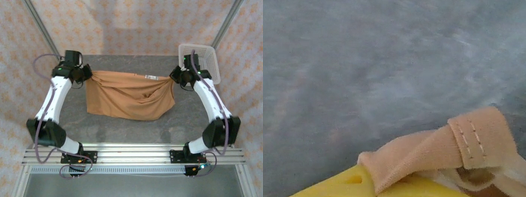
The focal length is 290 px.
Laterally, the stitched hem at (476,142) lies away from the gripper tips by 0.026 m right.
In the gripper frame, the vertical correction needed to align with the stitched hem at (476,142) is 0.020 m up.
